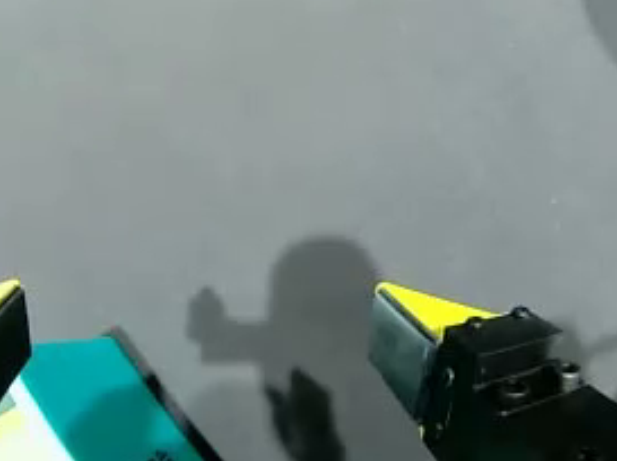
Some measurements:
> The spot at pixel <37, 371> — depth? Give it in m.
0.187 m.
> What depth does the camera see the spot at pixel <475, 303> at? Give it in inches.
12.7 in.
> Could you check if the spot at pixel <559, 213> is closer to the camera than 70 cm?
Yes.
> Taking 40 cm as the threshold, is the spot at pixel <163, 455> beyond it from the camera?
No.
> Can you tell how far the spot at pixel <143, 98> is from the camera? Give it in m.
0.336 m.
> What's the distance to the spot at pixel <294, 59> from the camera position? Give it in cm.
34.6 cm.
